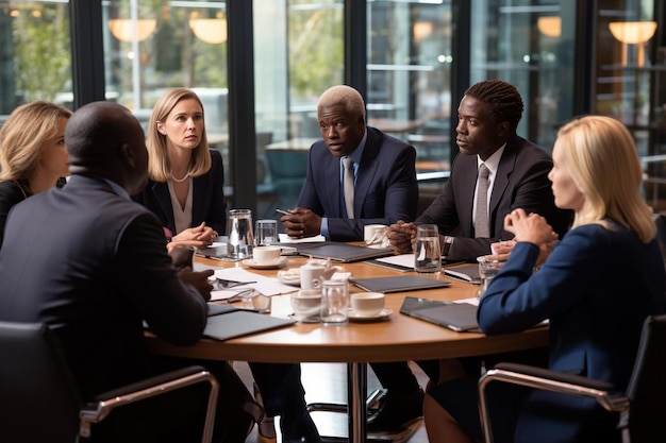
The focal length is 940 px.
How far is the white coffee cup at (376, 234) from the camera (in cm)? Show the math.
Endpoints: (363, 235), (385, 235)
Real size ~ 8.6 cm
Apparent size = 385 - 363 = 22 px
Depth = focal length * real size / apparent size = 940 * 8.6 / 22 = 367.5 cm
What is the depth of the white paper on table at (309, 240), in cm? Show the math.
Endpoints: (279, 238), (325, 239)
Real size ~ 19.4 cm
Apparent size = sqrt((325 - 279)**2 + (239 - 238)**2) = 46 px
Depth = focal length * real size / apparent size = 940 * 19.4 / 46 = 396.4 cm
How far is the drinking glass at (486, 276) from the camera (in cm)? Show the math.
Endpoints: (497, 260), (478, 296)
Real size ~ 12.3 cm
Apparent size = sqrt((497 - 478)**2 + (296 - 260)**2) = 41 px
Depth = focal length * real size / apparent size = 940 * 12.3 / 41 = 282.0 cm
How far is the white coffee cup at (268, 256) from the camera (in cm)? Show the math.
Endpoints: (252, 255), (280, 255)
Real size ~ 10.0 cm
Apparent size = 280 - 252 = 28 px
Depth = focal length * real size / apparent size = 940 * 10.0 / 28 = 335.7 cm
